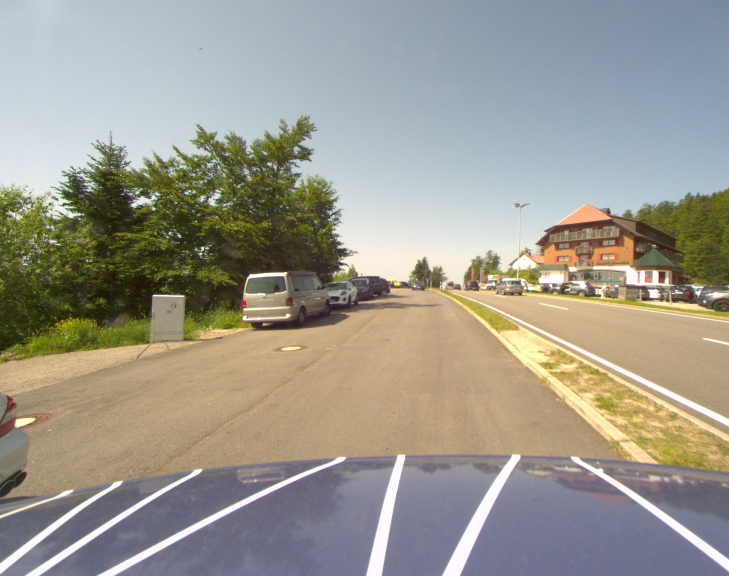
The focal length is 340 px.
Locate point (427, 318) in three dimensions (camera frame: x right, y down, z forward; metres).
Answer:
(2.74, 1.26, 14.01)

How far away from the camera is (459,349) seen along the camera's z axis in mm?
7928

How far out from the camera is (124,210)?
15.7 meters

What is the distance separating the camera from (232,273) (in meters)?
15.7

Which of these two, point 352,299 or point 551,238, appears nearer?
point 352,299

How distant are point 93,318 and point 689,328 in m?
22.7

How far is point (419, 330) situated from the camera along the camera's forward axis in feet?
36.3

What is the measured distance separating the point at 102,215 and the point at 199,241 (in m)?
3.59

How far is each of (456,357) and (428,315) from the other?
25.9ft

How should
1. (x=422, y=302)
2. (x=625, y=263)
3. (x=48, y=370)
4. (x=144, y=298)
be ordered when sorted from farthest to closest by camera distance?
(x=625, y=263) > (x=422, y=302) > (x=144, y=298) > (x=48, y=370)

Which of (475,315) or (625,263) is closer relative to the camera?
(475,315)

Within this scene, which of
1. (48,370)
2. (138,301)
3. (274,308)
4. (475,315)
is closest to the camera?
(48,370)

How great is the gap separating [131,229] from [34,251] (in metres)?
4.30

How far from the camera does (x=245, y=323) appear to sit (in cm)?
1190

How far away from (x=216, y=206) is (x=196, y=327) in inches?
231

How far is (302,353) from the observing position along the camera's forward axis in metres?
8.43

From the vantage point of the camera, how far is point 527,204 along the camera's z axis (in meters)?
38.5

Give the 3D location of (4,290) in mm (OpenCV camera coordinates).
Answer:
(-10730, 75, 11567)

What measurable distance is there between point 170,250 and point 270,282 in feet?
18.8

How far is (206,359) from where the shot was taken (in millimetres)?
8399

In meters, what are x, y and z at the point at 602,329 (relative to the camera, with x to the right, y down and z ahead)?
(7.30, 1.28, 9.61)

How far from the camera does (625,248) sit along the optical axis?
61.8 m
